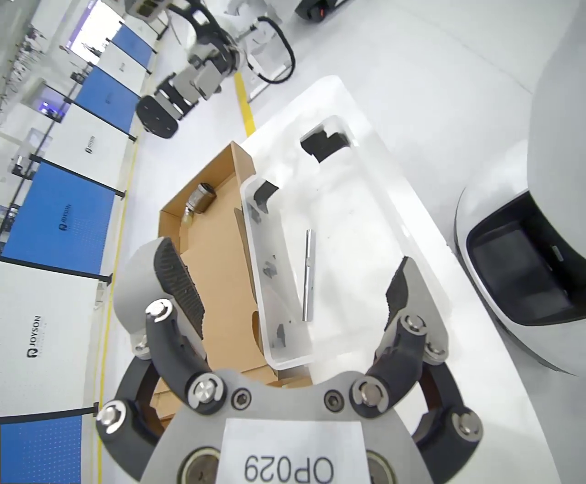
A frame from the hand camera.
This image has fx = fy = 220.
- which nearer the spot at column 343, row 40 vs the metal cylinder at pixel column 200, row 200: the metal cylinder at pixel column 200, row 200
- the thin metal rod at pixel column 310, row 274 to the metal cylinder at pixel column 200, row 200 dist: 0.4 m
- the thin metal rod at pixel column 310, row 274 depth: 0.4 m
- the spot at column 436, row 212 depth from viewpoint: 0.9 m
